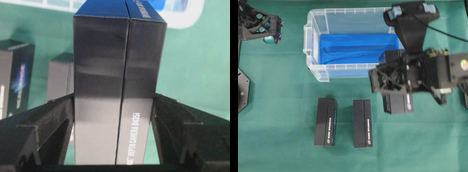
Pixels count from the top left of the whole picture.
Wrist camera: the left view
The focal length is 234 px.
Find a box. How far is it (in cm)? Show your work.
Location: (118, 90)
Opposite edges: (74, 82), (156, 82)
Size in the image = 156 − 74 = 82 px
Physical size ≈ 4.6 cm
Distance from the camera = focal length × physical size / size in the image = 234 × 4.6 / 82 = 13.1 cm
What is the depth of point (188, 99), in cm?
46.1
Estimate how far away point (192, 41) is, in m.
0.428
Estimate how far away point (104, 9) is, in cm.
12.8
